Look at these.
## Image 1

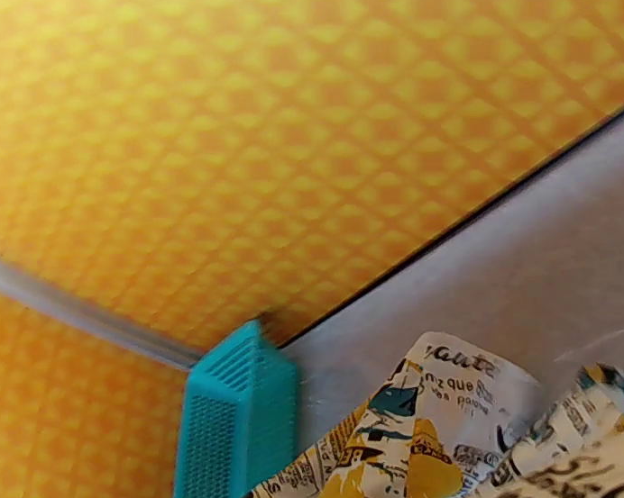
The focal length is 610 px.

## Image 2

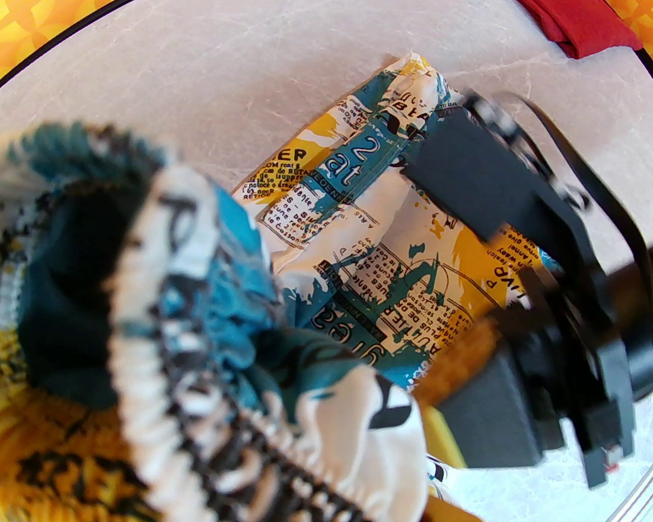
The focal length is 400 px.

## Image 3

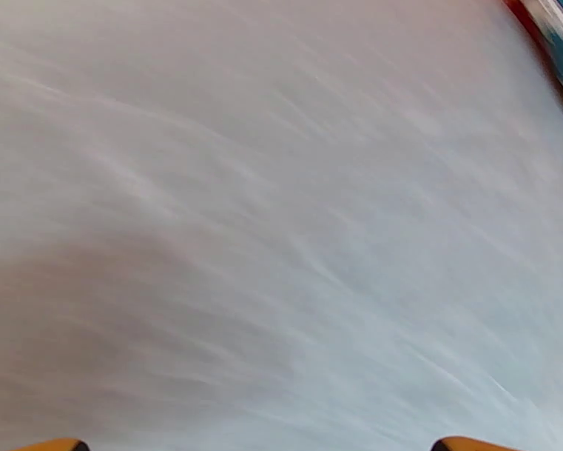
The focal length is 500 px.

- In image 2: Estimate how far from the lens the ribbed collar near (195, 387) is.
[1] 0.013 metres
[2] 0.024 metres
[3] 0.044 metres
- 3
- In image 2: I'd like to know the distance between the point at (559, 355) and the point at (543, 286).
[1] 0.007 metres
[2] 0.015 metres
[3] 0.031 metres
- 3
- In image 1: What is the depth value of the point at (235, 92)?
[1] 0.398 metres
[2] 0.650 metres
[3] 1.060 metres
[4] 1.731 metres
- 2
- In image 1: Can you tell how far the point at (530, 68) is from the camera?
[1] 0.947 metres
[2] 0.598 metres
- 2
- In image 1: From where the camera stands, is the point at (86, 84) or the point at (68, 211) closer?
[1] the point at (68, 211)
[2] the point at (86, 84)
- 2
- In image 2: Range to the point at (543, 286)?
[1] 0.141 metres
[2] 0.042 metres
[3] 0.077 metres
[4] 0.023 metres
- 1
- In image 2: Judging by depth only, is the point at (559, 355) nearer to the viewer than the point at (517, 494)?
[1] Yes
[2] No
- 1
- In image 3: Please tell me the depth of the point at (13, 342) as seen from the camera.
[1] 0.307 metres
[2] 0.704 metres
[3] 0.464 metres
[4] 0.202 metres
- 4
